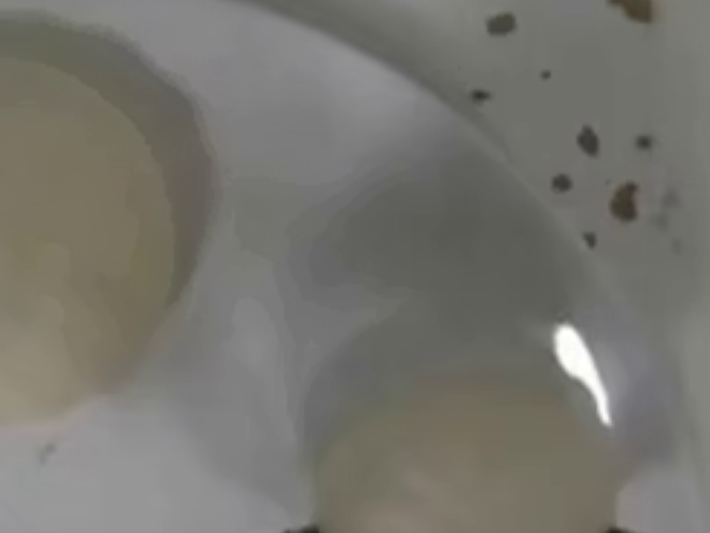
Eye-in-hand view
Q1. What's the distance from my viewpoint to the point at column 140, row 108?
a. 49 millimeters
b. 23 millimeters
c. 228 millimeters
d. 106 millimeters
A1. c. 228 millimeters

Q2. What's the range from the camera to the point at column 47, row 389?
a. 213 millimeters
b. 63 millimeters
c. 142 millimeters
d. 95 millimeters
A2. a. 213 millimeters

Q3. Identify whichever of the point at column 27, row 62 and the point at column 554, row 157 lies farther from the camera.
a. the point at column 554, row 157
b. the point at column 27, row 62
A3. a. the point at column 554, row 157

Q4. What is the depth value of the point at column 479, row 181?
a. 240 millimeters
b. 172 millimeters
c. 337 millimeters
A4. a. 240 millimeters

